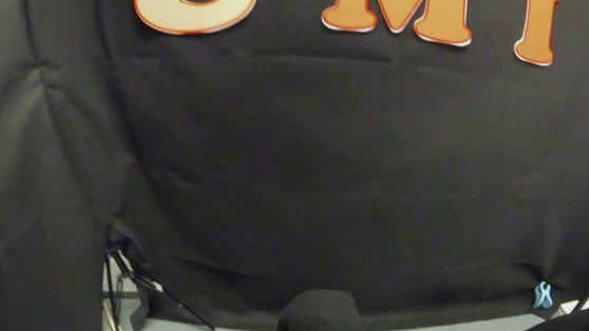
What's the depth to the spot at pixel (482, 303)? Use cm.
The camera is 100.4 cm from the spot at pixel (482, 303).
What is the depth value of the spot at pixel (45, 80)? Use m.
It's 0.637 m away.
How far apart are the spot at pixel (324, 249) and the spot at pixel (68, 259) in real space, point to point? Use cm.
Best guess: 72.9 cm.
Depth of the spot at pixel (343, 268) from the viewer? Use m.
Somewhere near 0.980 m.
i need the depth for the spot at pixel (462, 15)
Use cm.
About 61.9 cm.
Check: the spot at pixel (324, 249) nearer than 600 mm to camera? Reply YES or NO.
NO
